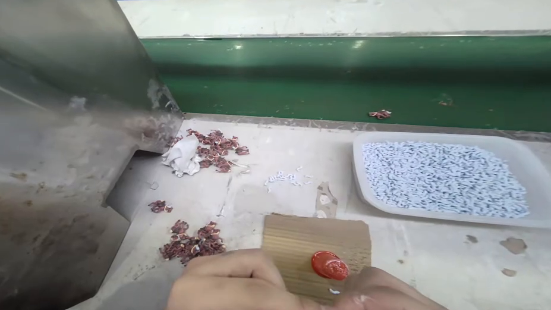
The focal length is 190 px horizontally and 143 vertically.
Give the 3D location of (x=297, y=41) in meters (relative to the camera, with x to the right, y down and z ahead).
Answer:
(0.056, -0.424, 0.582)

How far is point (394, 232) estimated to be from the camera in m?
0.299

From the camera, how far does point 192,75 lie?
1.537 ft

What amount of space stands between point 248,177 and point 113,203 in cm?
23.8

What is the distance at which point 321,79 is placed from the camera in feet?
1.617

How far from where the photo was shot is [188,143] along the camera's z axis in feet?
0.910

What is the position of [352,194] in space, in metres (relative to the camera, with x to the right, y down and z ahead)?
(0.114, 0.081, 0.322)

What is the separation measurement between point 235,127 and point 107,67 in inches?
8.97

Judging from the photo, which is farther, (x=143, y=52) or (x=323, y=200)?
(x=323, y=200)

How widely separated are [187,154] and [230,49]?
0.485 m

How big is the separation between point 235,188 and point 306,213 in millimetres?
116

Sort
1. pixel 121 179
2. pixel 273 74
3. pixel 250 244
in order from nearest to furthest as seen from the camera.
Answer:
1. pixel 250 244
2. pixel 121 179
3. pixel 273 74

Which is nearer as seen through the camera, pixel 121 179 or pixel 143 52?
pixel 143 52

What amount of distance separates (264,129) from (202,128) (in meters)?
0.122

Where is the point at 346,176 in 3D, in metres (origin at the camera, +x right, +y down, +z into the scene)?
(0.110, 0.046, 0.337)

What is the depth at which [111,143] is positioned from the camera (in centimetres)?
18.4

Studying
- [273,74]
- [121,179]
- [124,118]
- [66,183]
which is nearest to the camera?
[66,183]

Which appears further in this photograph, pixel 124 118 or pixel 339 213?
pixel 339 213

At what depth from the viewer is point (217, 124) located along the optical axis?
1.204ft

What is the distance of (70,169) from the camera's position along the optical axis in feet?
0.453

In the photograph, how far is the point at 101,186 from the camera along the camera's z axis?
177mm

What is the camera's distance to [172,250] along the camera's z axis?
0.224 m

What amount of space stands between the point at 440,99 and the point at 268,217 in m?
0.473
